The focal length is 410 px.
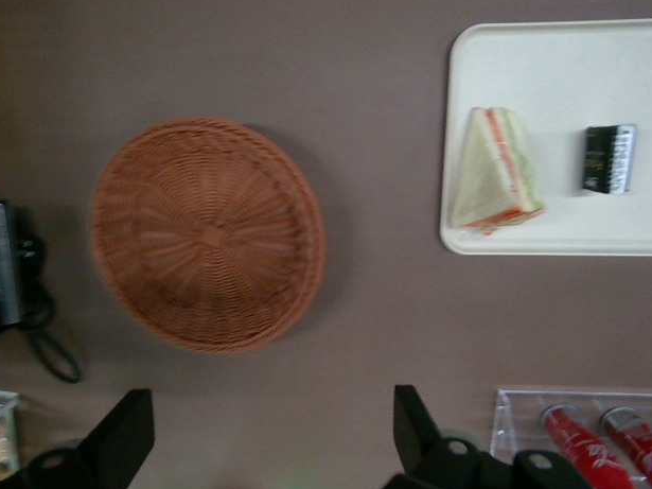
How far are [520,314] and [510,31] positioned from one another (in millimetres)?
348

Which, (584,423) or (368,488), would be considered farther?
(368,488)

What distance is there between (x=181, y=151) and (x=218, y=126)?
76 millimetres

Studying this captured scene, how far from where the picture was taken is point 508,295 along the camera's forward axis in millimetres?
541

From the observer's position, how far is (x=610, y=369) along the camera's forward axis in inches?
21.81

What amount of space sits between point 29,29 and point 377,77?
42.9 centimetres

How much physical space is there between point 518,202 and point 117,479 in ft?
1.39

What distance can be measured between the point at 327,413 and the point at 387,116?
0.43m

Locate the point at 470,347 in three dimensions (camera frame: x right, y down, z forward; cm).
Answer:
(20.0, 14.3, 56.4)

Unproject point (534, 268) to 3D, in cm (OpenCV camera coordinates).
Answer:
(27.2, 3.2, 52.9)

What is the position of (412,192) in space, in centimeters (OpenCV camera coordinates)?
(11.0, -6.5, 51.9)

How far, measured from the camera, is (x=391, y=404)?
1.963 feet

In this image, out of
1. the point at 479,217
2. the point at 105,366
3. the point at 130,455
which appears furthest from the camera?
the point at 105,366

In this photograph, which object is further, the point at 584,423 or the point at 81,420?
the point at 81,420

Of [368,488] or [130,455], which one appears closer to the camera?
[130,455]

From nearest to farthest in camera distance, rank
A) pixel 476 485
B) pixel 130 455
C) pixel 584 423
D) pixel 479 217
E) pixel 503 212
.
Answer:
pixel 476 485, pixel 130 455, pixel 503 212, pixel 479 217, pixel 584 423

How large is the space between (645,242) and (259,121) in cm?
50.5

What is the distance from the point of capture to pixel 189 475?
2.176ft

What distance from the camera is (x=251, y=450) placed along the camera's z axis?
2.102ft

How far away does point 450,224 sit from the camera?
523mm

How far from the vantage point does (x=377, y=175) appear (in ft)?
1.70

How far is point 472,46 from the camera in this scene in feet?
1.54

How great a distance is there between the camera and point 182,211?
1.764 feet
